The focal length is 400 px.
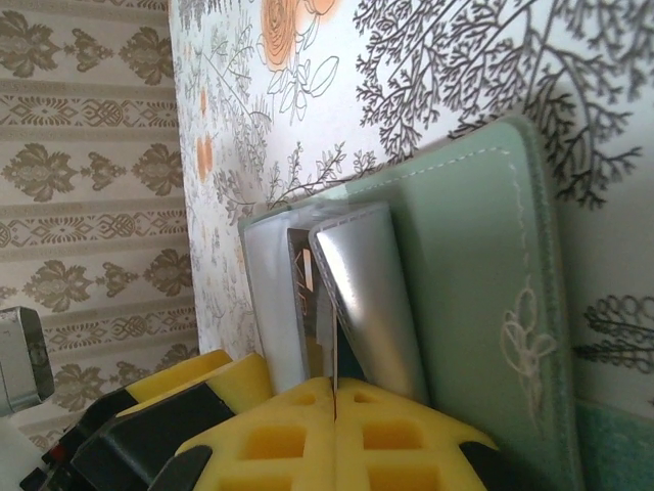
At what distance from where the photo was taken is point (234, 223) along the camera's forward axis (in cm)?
25.2

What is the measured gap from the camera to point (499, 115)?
2.56 inches

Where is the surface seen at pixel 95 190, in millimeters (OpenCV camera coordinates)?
(-297, -69, 502)

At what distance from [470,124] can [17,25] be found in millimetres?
571

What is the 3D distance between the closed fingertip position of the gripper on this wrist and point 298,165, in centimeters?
8.4

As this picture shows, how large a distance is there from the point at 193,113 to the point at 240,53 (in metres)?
0.170

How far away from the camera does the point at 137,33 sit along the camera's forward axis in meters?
0.491

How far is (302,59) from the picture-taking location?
0.431 ft

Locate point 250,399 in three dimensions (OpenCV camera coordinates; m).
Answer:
(-0.032, 0.061, 0.158)

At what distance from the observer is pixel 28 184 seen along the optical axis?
0.470 m

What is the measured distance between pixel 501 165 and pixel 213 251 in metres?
0.303

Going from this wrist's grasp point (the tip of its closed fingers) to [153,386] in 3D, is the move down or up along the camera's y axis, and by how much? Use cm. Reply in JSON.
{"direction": "down", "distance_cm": 4.9}

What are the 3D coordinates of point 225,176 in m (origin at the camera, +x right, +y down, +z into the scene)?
(-0.068, -0.045, 0.259)

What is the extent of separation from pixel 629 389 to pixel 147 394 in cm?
24.6

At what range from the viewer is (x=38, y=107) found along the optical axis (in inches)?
18.18

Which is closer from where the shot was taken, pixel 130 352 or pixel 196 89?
pixel 196 89

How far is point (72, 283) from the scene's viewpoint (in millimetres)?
508

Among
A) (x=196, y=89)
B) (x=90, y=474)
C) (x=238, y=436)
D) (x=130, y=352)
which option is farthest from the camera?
(x=130, y=352)

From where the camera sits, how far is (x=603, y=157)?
0.051 meters

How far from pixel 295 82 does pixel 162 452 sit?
0.136 m

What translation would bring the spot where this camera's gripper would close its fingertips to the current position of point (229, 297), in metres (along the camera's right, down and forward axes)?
(-0.075, 0.002, 0.200)

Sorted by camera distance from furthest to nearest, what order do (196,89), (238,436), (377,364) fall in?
(196,89) → (377,364) → (238,436)

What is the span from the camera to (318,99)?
0.124 m

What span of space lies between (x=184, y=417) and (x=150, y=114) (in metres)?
0.473

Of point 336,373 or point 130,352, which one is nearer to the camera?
point 336,373

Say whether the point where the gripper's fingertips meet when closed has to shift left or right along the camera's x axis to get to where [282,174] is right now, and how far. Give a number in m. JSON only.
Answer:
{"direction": "left", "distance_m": 0.020}

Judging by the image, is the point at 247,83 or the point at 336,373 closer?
the point at 336,373
